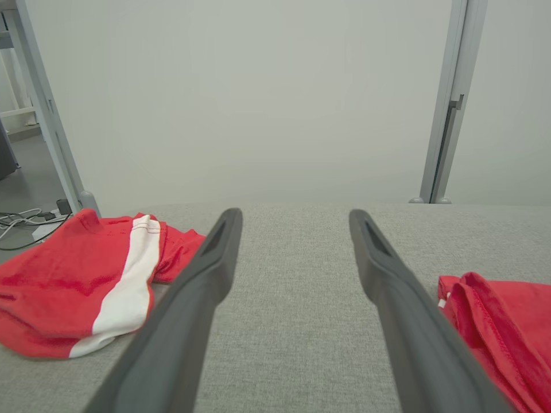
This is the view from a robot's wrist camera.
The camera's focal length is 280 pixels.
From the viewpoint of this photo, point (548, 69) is 523 mm away.
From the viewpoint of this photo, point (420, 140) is 648 mm away.
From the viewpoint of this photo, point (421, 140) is 647 mm away.
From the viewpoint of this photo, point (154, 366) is 59 mm away.
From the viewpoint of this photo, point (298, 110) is 672 mm away.
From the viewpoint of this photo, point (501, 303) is 176 mm away.
